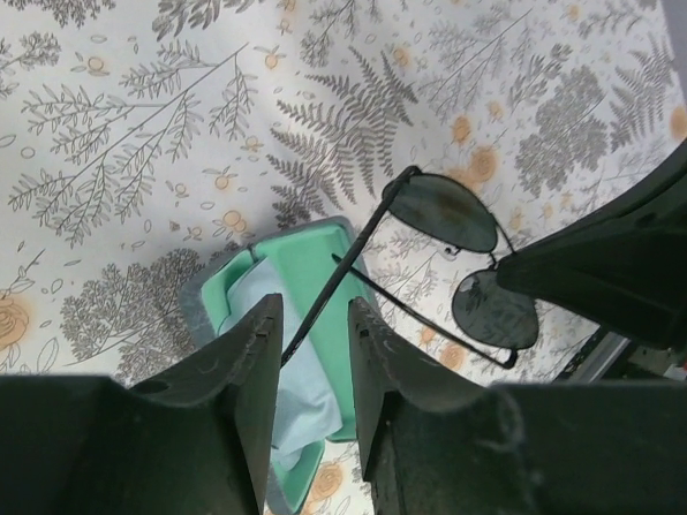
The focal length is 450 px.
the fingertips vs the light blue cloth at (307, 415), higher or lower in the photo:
higher
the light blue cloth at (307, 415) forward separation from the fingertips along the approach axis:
0.027 m
